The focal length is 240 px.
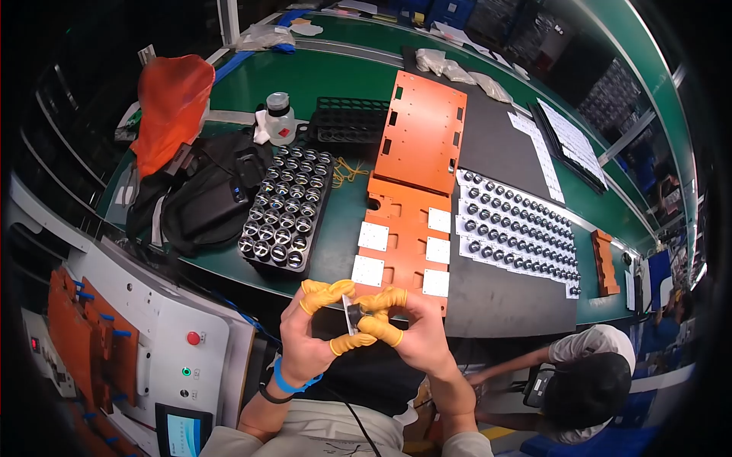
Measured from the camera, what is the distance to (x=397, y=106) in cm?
41.3

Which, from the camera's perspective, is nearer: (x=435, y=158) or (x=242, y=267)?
(x=242, y=267)

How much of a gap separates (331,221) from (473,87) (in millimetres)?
769

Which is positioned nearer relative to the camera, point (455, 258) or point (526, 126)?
point (455, 258)

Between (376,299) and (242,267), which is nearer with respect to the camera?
(376,299)

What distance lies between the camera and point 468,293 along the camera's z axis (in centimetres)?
41.0

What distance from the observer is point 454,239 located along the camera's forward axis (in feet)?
1.474

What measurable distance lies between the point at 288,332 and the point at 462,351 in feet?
2.897

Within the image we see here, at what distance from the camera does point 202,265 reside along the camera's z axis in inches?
13.45

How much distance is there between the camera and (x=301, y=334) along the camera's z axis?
0.704 ft

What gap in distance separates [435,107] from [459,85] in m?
0.449

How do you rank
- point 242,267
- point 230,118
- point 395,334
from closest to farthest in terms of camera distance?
point 395,334 < point 242,267 < point 230,118

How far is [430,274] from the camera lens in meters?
0.382

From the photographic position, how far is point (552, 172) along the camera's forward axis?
61.5 cm

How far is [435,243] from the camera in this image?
404 mm

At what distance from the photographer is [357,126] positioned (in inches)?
17.24

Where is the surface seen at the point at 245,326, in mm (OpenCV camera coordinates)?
(-299, 260, 491)

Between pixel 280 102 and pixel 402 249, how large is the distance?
0.353 metres

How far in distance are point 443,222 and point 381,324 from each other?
265 millimetres

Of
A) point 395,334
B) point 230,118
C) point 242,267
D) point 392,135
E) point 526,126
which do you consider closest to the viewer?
point 395,334

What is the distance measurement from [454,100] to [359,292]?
1.383ft

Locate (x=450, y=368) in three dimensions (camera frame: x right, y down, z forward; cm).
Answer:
(10.7, 18.0, 23.5)

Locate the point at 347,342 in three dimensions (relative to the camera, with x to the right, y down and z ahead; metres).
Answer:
(-0.018, 0.124, 0.220)
